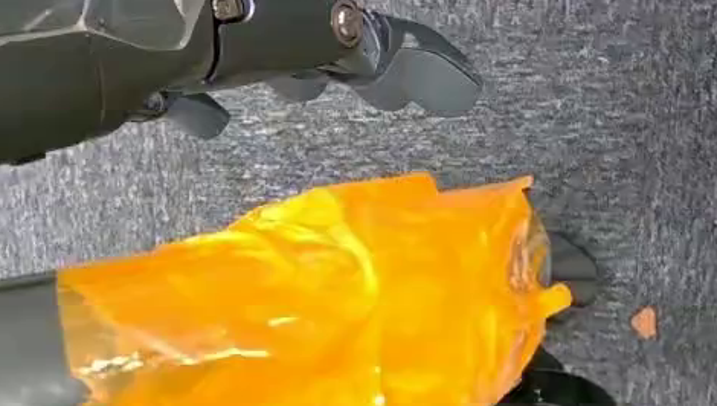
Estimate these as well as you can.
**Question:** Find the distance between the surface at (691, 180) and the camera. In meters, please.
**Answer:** 0.640 meters

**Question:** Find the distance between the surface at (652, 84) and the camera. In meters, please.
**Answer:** 0.642 meters

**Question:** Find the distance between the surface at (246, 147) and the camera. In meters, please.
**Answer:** 0.795 meters

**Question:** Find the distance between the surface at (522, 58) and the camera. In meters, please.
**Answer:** 0.678 meters

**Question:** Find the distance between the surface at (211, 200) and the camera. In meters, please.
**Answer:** 0.824 meters

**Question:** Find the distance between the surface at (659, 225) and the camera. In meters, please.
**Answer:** 0.654 meters

